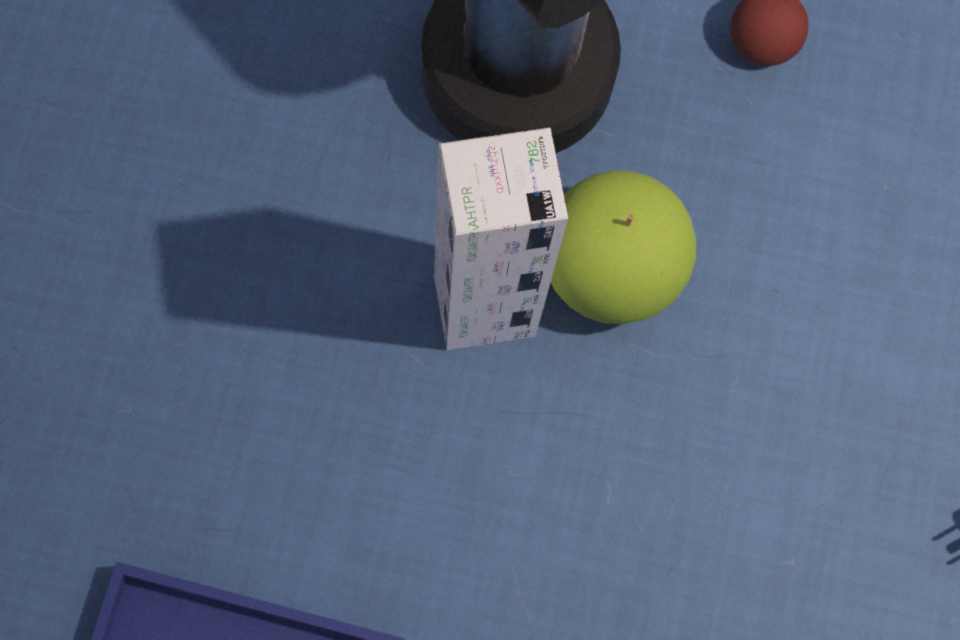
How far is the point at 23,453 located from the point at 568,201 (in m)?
0.288

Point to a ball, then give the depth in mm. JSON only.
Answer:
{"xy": [769, 30], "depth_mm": 784}

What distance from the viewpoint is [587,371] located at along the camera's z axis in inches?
30.32

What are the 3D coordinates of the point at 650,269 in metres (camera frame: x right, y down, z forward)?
(0.079, -0.023, 0.720)

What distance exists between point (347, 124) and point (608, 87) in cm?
13.5

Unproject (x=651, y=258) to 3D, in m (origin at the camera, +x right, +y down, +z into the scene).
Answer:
(0.079, -0.028, 0.719)

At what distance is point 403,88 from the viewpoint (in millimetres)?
808

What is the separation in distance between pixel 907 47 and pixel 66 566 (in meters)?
0.504

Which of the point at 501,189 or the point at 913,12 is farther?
the point at 913,12

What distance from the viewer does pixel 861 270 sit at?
0.790m

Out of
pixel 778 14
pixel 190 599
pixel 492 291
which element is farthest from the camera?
pixel 778 14

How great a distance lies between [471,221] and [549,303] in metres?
0.183

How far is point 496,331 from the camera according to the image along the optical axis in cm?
75.1

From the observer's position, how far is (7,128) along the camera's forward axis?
79.3 centimetres

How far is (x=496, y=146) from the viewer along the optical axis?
0.611 meters

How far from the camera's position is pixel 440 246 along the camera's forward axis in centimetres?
69.6

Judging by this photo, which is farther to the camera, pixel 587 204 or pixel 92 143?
pixel 92 143

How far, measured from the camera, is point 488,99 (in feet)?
2.526
